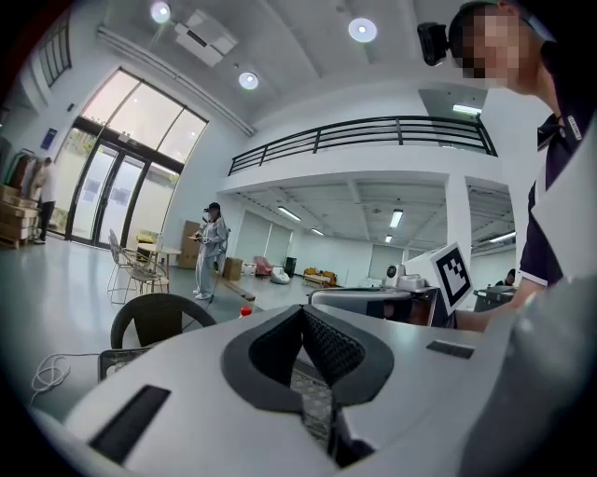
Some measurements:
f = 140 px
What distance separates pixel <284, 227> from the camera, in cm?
640.6 cm
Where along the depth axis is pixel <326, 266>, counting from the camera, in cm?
620.6 cm
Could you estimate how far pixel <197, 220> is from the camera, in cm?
339.8 cm
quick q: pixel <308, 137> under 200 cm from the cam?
no
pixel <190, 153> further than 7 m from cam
no
